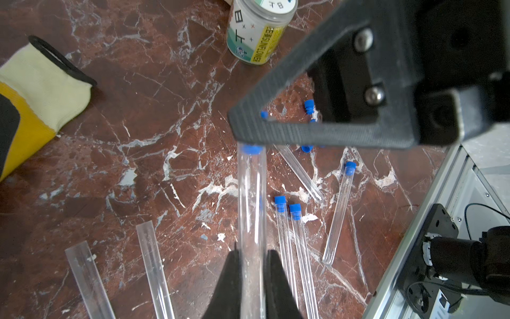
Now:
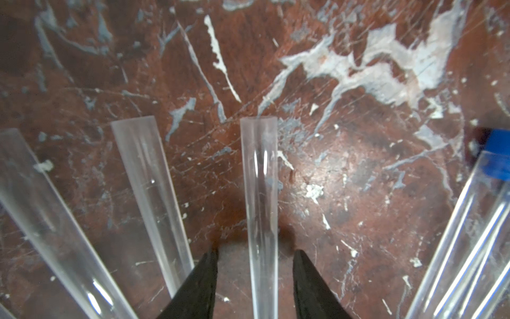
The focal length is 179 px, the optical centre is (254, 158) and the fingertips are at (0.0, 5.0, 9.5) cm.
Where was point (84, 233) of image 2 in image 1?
[106, 293]
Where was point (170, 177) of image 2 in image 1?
[156, 246]
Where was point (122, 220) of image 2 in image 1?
[128, 279]
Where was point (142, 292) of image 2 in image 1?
out of view
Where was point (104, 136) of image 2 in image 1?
[126, 235]
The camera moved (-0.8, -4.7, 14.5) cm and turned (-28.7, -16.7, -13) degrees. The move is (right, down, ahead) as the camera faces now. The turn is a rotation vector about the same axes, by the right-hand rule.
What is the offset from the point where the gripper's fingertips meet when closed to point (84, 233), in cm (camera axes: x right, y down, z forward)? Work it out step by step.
Same point in image 1: (106, 293)
Lens distortion: small
Without the rotation = (106, 293) rotated by (28.7, 16.7, 13) degrees = (183, 154)
Shift in x = 183 - 84 = 99 px
Pixels from centre = 183 - 254 = -71 px
Depth = (focal length * move right - pixels from centre * move ahead) / shift = (179 * (-0.8) - (-71) * 14.5) / 99 = (-143.2 - (-1029.5)) / 99 = 886.3 / 99 = 9.0 cm
Right of the camera: about -8.5 cm
Down from the camera: about 3.5 cm
From the fingertips = (right, down, depth) - fingertips = (-8.5, 3.5, 9.0) - (0.0, 5.0, 9.5) = (-8.5, -1.5, -0.5) cm
Would closing now pinch that exact spot? no
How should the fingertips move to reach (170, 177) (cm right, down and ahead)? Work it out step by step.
Same point in image 1: (156, 246)
Lens distortion: small
Without the rotation = (156, 246) rotated by (28.7, 16.7, 13) degrees = (216, 132)
Shift in x = 216 - 170 = 46 px
Pixels from centre = 216 - 254 = -38 px
Depth = (focal length * move right - pixels from centre * move ahead) / shift = (179 * (-0.8) - (-38) * 14.5) / 46 = (-143.2 - (-551)) / 46 = 407.8 / 46 = 8.9 cm
Right of the camera = (x - centre x) * depth / focal length = (170 - 254) * 8.9 / 179 = -4.2 cm
Down from the camera = (y - centre y) * depth / focal length = (177 - 158) * 8.9 / 179 = 0.9 cm
From the fingertips = (right, down, depth) - fingertips = (-4.2, 0.9, 8.9) - (0.0, 5.0, 9.5) = (-4.2, -4.1, -0.6) cm
Would closing now pinch that exact spot? no
